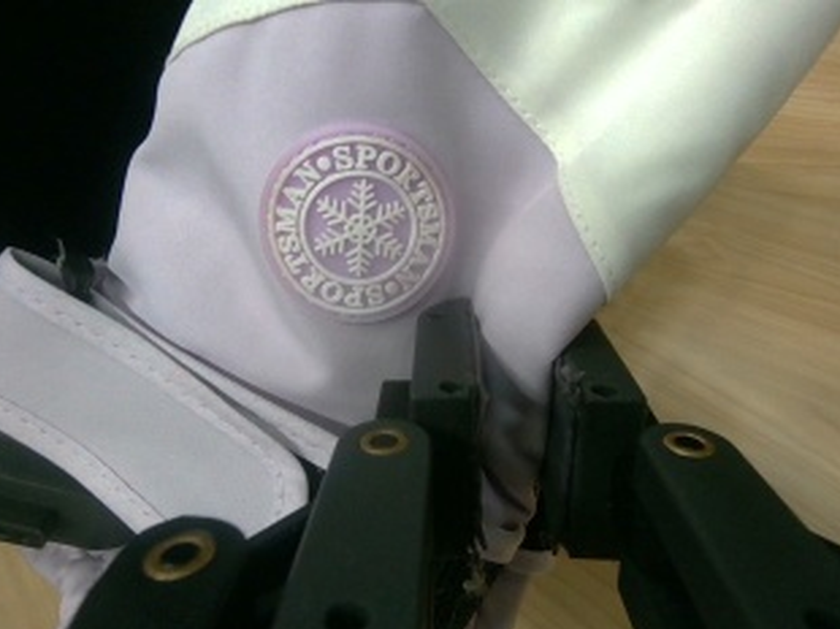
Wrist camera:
the round snowflake badge est. width (inches)	1.1
line length the glove at (277,272) to the round snowflake badge at (356,226) (inches)	0.6
viewer distance to the glove (inches)	3.7
estimated depth of the round snowflake badge (inches)	3.6
